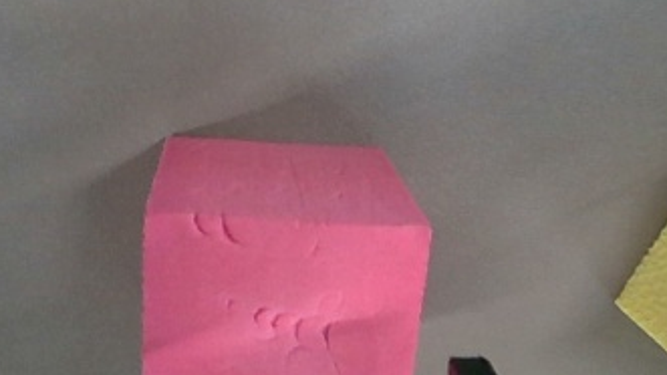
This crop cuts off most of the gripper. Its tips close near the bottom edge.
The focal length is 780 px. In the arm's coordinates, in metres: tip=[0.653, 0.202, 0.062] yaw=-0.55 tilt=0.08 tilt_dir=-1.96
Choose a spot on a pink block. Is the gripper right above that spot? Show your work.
Pink block: at (287, 248)
Where the gripper would land: (221, 352)
Error right in the image ≈ 0.015 m
Error up in the image ≈ 0.023 m
Image right, in the arm's axes = (cos(yaw), sin(yaw)) = (cos(-0.55), sin(-0.55)) = (0.853, -0.523)
Image up, in the arm's axes = (-sin(yaw), cos(yaw)) = (0.523, 0.853)
Move = error right · image right + error up · image up = 0.015 · (0.853, -0.523) + 0.023 · (0.523, 0.853) = (0.025, 0.012) m
Goal = tip + move = (0.653, 0.202) + (0.025, 0.012) = (0.678, 0.214) m
Length of the move = √(0.025² + 0.012²) = 0.028 m
Lined up (within 0.02 m)? 0.028 ≥ 0.02, so no
